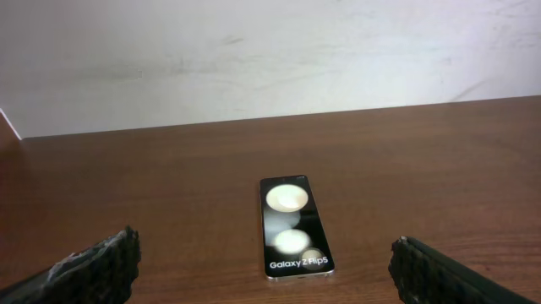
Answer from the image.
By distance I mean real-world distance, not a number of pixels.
The vector from point (248, 62) to point (375, 109) has a length of 0.30 m.
The camera depth at point (280, 25) is 0.54 m.
Point (468, 172) sits 0.40 m from the camera.
